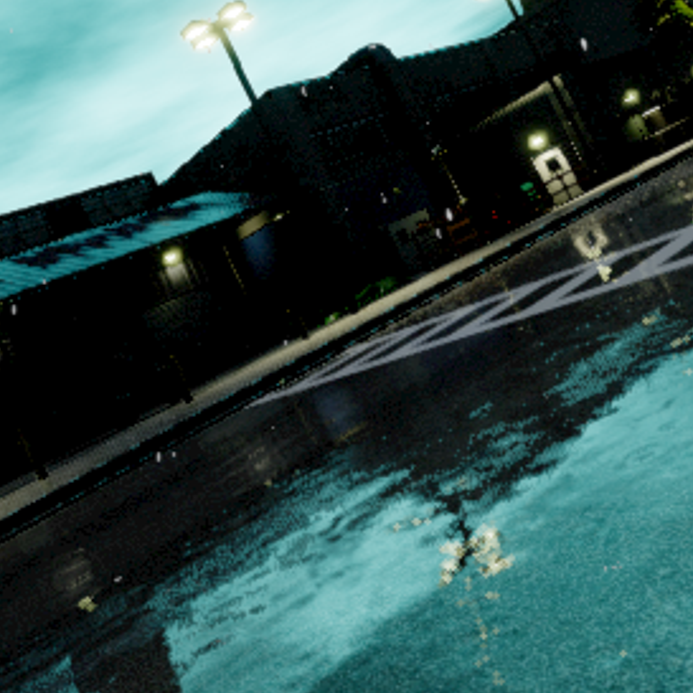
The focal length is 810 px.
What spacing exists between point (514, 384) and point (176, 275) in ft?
108

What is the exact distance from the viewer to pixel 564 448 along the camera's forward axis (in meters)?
4.79

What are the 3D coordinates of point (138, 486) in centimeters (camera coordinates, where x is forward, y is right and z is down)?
(1172, -293, 183)

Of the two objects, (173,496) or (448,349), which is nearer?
(173,496)

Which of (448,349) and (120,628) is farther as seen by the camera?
(448,349)

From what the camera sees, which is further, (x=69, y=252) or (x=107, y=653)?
(x=69, y=252)

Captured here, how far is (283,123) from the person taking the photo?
113 feet

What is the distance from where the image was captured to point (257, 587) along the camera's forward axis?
195 inches

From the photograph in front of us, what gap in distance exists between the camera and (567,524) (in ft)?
12.5

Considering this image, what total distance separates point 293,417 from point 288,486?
397 cm

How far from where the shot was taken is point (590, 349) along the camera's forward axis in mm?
6858

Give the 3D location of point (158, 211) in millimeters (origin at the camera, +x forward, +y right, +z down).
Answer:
(37311, -8918, -6488)

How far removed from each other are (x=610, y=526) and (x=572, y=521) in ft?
0.79

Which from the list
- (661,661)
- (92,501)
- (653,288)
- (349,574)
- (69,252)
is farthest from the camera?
(69,252)

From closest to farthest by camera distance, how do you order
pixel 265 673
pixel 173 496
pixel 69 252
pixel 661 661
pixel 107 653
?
pixel 661 661 → pixel 265 673 → pixel 107 653 → pixel 173 496 → pixel 69 252

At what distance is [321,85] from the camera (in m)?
36.5

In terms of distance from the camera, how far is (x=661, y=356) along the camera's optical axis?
5660mm

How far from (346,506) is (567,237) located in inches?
585

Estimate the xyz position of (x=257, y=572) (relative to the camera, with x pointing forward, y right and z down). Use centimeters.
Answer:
(523, -56, 130)

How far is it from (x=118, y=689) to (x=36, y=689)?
3.04 ft

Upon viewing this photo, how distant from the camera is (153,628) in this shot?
513cm

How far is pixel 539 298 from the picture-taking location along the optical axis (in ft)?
36.9

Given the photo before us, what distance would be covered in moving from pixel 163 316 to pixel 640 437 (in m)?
34.8
